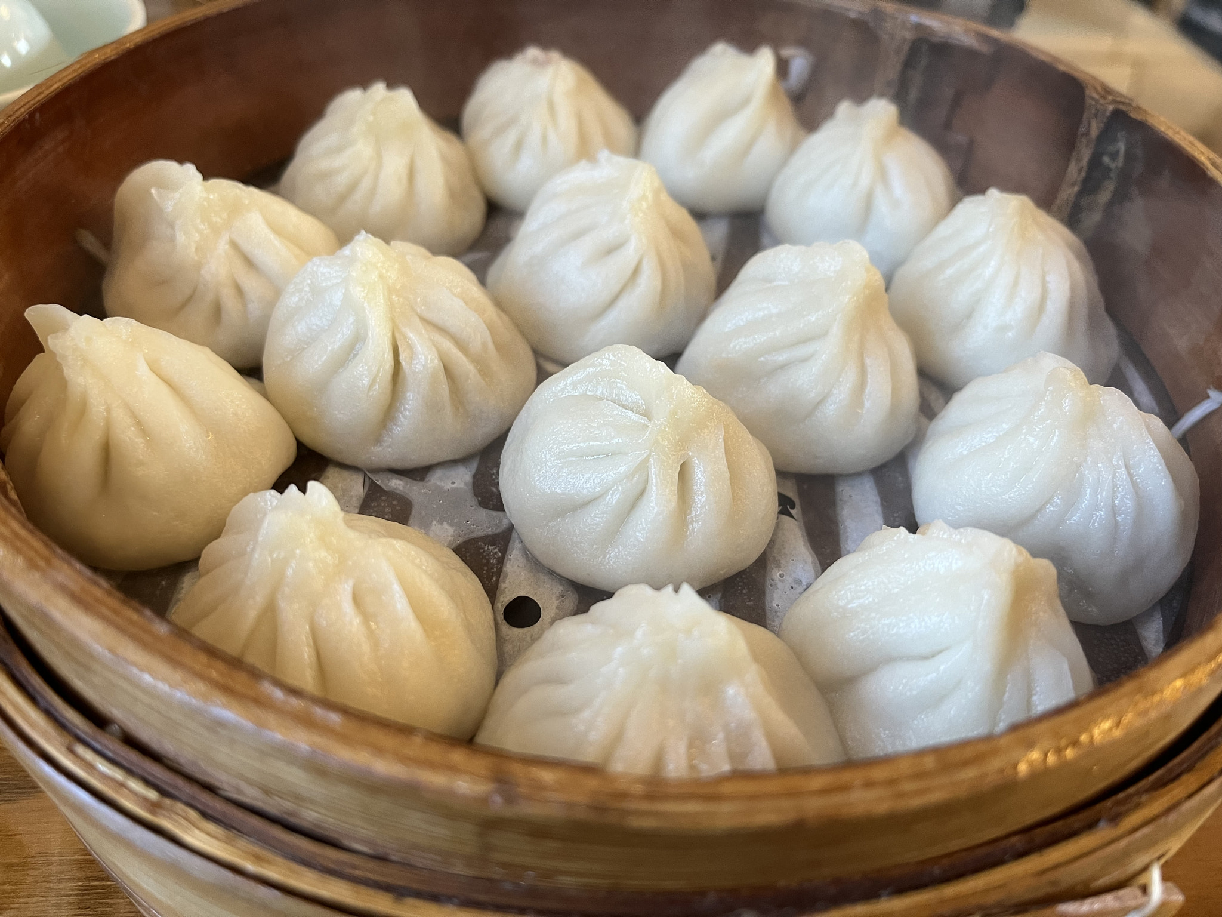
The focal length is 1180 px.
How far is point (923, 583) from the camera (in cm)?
18.2
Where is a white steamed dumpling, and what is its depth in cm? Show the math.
Location: (663, 692)
Edges: (501, 681), (824, 703)
Span in the image = sqrt((824 - 501)**2 + (703 - 681)**2) = 324 px
Physical span ~ 4.6 cm
Distance from the camera = focal length * physical span / span in the image = 1180 * 4.6 / 324 = 16.8 cm
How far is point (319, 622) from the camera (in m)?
0.178
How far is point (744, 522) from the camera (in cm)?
20.6
